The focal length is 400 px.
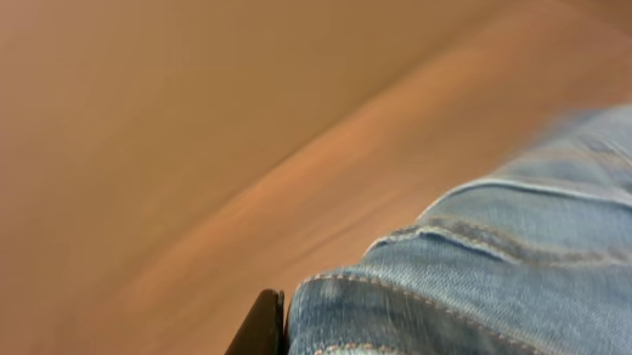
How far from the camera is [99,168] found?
1.806ft

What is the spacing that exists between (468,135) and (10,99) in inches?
22.39

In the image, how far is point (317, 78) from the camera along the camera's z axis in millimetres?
571

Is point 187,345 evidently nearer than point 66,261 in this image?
Yes

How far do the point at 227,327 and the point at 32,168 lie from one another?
0.352m

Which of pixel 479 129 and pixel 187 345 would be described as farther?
pixel 187 345

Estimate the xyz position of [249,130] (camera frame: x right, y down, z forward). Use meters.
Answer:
(-0.101, -0.071, 0.594)

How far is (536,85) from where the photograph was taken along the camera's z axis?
50.9 centimetres

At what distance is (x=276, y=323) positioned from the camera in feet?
0.250

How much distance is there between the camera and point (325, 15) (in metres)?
0.507

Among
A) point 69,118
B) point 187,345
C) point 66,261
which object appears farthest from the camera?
point 66,261

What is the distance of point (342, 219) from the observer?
21.99 inches

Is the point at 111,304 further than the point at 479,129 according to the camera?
Yes

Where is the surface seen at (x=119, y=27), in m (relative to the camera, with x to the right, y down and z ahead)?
(-0.224, -0.171, 0.432)

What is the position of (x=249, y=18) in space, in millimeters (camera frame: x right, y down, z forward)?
(-82, -195, 476)

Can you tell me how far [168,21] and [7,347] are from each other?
2.495ft

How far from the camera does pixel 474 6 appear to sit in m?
0.574

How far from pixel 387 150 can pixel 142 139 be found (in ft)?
1.140

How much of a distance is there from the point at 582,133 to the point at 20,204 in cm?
74.0

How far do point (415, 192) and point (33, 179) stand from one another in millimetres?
523

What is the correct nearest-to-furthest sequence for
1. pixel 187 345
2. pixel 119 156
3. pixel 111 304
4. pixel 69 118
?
pixel 69 118 < pixel 119 156 < pixel 187 345 < pixel 111 304

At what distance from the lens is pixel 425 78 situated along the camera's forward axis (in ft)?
1.954

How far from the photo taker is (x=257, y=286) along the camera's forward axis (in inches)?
22.72
